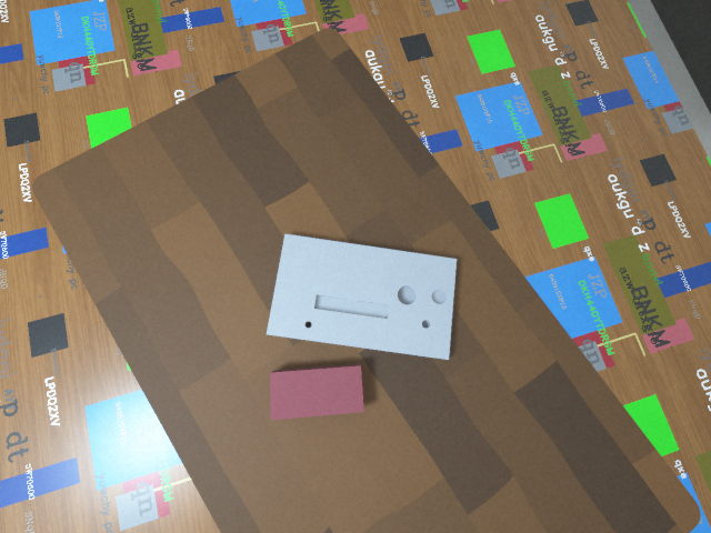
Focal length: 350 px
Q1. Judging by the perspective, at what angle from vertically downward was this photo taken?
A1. 12°

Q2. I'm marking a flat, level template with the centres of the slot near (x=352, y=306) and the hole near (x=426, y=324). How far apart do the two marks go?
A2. 5.7 cm

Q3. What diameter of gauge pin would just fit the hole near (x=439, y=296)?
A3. 1.1 cm

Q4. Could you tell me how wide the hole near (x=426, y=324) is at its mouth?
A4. 0.6 cm

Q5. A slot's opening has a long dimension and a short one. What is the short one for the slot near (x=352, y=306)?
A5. 1.0 cm

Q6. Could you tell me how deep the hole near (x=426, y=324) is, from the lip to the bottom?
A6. 0.7 cm

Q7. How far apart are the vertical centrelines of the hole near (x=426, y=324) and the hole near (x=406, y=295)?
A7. 2.6 cm

